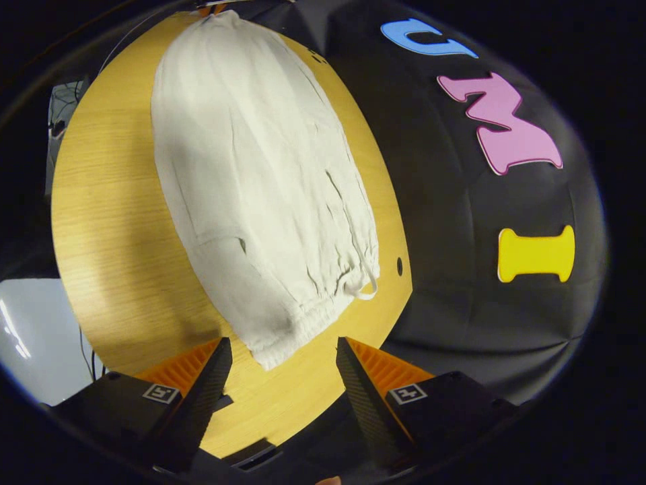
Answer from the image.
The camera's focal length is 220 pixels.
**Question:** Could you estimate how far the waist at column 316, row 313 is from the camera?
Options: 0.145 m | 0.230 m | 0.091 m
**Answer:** 0.230 m

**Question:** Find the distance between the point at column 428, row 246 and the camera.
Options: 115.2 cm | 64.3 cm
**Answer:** 64.3 cm

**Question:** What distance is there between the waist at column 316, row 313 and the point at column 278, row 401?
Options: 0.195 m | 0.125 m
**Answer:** 0.125 m

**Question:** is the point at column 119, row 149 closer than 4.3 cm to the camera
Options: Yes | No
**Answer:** No

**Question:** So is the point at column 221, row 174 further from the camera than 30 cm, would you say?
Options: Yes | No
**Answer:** No

